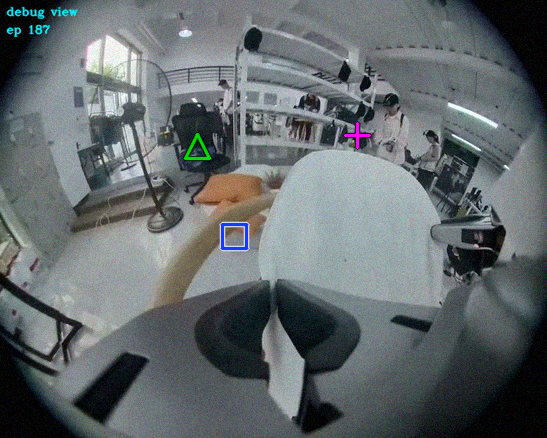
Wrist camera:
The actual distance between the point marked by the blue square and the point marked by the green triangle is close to 1.42 m.
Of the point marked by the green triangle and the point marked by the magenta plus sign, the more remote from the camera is the point marked by the magenta plus sign.
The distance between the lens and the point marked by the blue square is 0.96 m.
